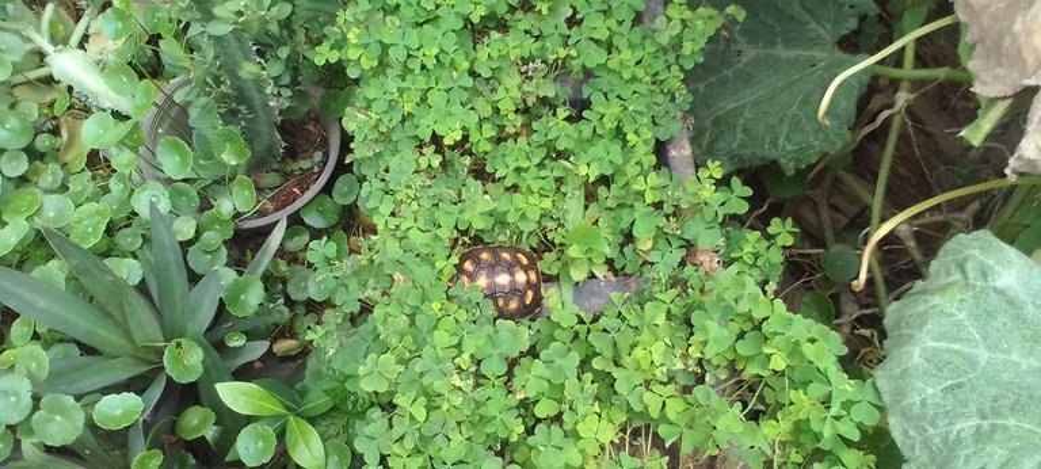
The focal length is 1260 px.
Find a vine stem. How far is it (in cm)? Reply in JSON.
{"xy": [876, 60], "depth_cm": 114.1}
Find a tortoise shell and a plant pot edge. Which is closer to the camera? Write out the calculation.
Tortoise shell: pixel (503, 278), depth: about 108.0 cm
Plant pot edge: pixel (244, 224), depth: about 126.2 cm
Comparison: 108.0 < 126.2
Closer: tortoise shell
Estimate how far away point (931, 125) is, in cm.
143.2
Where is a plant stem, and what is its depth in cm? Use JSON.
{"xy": [884, 176], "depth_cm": 126.9}
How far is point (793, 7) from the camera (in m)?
1.257
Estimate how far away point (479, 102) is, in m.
1.128
